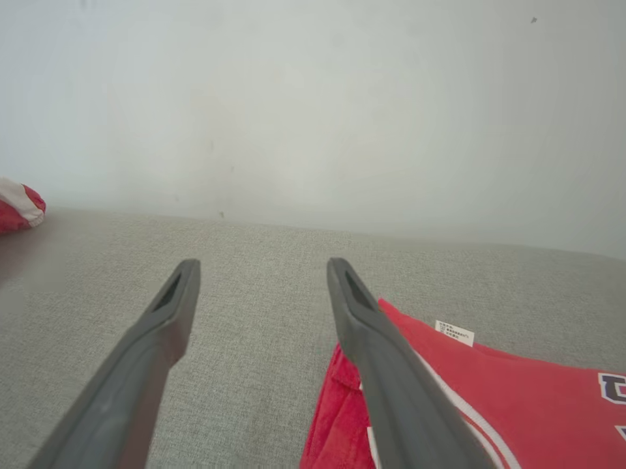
| camera-to-surface at (516, 414) distance | 6.9 inches |
| depth of the surface at (280, 317) | 9.7 inches |
| the surface at (64, 149) camera depth | 20.2 inches |
| distance the surface at (280, 317) to the surface at (64, 149) | 21.2 inches |
